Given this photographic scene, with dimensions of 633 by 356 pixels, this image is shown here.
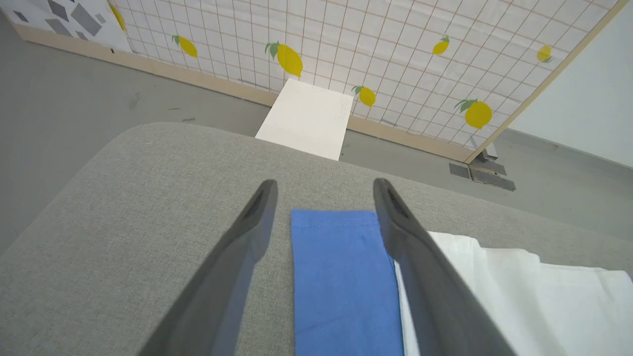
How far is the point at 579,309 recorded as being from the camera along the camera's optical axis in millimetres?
251

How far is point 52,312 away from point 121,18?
946mm

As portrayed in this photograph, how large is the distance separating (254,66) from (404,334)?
81.6 centimetres

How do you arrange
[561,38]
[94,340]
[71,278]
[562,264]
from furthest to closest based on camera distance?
1. [561,38]
2. [562,264]
3. [71,278]
4. [94,340]

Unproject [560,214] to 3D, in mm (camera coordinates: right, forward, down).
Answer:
(862, 813, 160)

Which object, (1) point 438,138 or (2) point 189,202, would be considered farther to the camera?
(1) point 438,138

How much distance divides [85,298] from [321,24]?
71.0cm

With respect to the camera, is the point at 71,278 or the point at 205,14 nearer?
the point at 71,278

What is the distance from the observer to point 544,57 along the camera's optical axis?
0.576m

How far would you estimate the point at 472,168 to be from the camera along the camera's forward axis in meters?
0.886

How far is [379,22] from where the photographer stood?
0.615 metres

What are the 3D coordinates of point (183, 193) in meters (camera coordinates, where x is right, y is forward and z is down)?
(-0.151, 0.276, 0.028)

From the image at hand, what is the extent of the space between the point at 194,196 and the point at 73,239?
0.119 m

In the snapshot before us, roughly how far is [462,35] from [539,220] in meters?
0.476

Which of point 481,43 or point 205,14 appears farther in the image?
point 205,14

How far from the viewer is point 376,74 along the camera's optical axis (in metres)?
0.724

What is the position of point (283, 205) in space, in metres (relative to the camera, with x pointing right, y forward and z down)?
(-0.036, 0.282, 0.042)

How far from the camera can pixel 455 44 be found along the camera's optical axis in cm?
61.0

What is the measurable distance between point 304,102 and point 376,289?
61.5 cm

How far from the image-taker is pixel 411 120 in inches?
32.08

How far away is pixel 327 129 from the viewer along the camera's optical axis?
27.23 inches

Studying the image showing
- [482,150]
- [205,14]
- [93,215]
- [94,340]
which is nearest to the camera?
[94,340]

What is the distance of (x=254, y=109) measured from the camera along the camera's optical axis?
915 millimetres
